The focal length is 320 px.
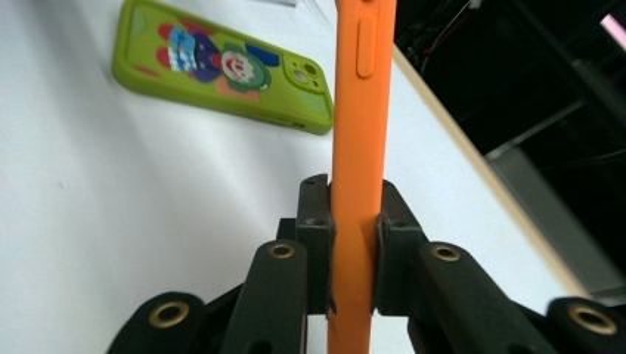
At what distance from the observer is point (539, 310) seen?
0.291 m

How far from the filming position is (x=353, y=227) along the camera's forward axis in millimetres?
79

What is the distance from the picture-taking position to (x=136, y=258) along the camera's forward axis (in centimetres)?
14.0

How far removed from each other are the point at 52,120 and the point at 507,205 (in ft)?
1.563

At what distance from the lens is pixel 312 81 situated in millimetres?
265

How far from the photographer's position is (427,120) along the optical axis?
14.78 inches

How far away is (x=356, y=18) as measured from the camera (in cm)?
7.0

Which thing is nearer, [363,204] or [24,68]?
[363,204]

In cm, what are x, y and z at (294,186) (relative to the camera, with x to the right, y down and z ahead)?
(-1.2, 0.6, 21.1)

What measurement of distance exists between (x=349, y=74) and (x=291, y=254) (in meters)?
0.042

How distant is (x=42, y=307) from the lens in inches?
4.55

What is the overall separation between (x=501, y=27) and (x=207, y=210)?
5.107ft

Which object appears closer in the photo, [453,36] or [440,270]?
[440,270]

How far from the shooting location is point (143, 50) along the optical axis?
0.185 metres

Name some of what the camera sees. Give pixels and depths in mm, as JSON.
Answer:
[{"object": "orange case", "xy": [362, 111], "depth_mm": 74}]

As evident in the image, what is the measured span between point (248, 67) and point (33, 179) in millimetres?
144

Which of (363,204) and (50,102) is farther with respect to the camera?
(50,102)

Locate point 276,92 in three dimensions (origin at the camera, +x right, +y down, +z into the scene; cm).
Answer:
(-2.6, -6.1, 23.3)
